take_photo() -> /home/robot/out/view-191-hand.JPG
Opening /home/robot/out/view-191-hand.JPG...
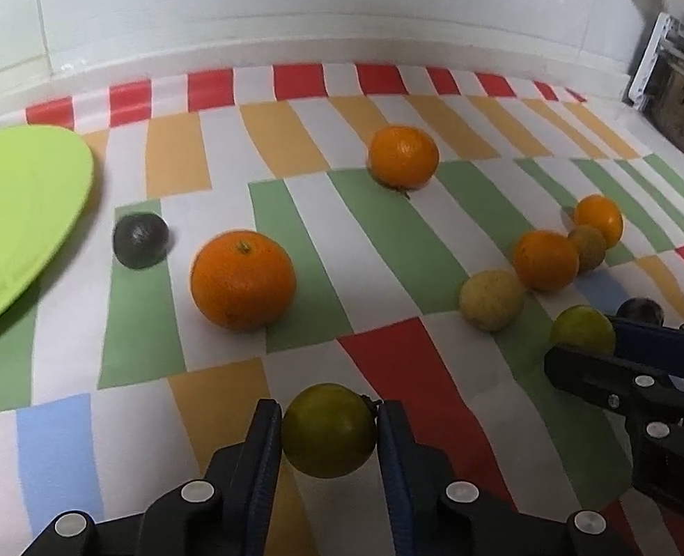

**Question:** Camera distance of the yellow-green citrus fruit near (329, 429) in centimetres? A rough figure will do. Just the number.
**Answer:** 11

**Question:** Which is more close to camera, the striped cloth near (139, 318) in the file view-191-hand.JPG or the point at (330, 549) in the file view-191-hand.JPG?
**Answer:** point at (330, 549) in the file view-191-hand.JPG

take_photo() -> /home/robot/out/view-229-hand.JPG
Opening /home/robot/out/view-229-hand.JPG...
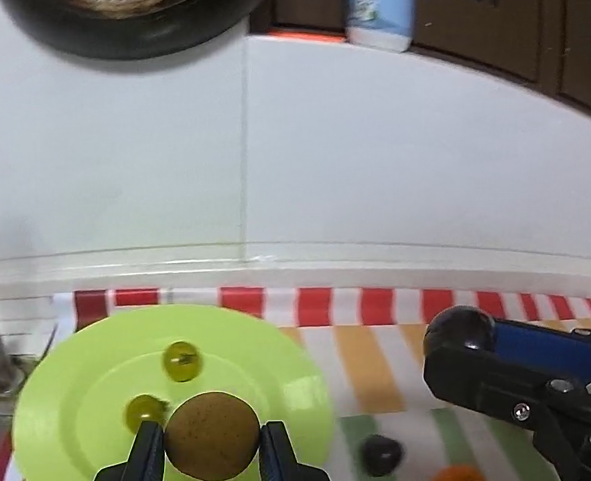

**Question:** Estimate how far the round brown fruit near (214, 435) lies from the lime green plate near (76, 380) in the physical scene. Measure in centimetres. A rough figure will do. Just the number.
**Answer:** 21

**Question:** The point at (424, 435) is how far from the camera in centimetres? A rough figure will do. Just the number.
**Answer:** 27

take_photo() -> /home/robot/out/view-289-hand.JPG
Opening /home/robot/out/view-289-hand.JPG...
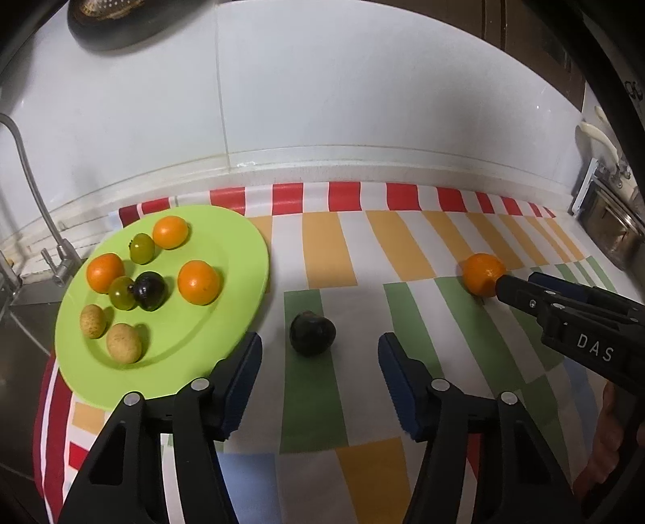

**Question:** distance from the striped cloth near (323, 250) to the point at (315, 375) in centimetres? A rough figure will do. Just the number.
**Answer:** 12

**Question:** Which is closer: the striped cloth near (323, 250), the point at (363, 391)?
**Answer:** point at (363, 391)

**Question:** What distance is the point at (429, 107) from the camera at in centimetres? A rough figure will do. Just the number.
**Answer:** 23

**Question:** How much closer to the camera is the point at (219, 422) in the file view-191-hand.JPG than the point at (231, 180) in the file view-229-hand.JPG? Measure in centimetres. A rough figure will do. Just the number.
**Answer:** 21

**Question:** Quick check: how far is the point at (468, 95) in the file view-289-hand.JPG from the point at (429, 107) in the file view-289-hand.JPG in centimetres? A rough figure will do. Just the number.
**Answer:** 7

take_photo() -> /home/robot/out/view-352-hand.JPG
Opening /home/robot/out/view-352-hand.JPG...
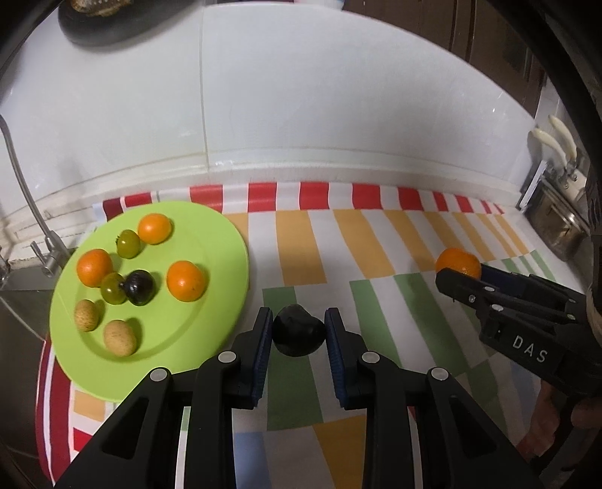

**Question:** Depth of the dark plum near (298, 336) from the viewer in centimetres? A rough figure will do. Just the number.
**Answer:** 11

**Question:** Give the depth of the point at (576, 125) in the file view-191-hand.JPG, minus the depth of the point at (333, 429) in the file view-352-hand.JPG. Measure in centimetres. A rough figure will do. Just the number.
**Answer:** 27

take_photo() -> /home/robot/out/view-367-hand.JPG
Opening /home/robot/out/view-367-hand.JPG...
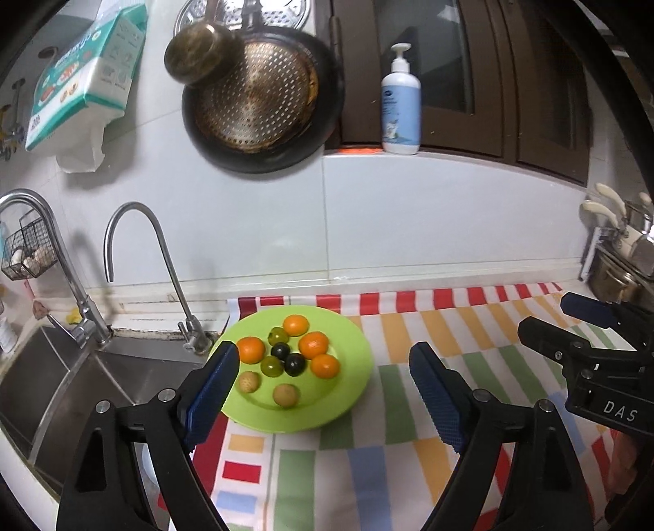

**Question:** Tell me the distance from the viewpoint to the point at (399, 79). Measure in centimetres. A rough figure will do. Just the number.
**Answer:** 27

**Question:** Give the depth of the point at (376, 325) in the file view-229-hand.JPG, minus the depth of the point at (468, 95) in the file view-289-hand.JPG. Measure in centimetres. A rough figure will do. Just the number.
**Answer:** 17

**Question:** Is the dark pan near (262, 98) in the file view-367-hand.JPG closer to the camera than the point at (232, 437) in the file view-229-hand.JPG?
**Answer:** nope

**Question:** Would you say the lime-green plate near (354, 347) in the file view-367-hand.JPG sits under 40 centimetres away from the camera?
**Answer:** yep

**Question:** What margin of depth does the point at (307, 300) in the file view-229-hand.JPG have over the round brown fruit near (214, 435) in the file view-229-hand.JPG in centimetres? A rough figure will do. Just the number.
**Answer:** 28

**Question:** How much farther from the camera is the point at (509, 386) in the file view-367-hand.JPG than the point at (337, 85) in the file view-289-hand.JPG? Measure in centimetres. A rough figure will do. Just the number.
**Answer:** 4

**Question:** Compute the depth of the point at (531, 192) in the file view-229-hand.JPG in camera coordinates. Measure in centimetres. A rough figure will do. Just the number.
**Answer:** 43

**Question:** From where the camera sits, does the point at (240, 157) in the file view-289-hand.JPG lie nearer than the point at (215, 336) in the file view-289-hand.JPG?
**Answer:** nope

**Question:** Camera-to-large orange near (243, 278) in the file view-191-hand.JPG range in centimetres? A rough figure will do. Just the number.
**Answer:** 15

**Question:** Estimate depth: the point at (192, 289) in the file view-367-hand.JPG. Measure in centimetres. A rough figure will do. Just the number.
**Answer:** 42

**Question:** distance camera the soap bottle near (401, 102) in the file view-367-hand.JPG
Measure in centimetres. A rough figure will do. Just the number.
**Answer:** 29

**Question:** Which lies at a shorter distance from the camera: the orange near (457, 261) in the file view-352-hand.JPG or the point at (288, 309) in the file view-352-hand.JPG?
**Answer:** point at (288, 309) in the file view-352-hand.JPG

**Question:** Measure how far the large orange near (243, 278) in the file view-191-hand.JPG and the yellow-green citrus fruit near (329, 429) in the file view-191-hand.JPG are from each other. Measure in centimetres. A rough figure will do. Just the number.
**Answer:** 7

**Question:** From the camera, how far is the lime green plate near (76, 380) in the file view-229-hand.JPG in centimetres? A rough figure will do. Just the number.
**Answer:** 26

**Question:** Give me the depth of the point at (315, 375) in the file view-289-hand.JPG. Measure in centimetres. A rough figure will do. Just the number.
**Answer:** 14

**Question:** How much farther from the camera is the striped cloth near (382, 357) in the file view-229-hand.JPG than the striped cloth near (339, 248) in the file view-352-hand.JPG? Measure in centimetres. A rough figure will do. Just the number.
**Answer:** 11

